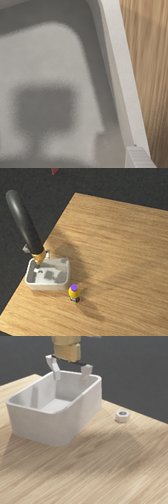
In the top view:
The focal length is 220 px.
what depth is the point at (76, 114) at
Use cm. 20.4 cm
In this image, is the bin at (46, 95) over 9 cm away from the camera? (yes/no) yes
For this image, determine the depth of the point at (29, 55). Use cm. 18.7 cm
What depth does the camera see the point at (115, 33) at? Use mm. 105 mm
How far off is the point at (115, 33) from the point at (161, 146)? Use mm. 156 mm
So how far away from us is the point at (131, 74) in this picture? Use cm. 11.0 cm
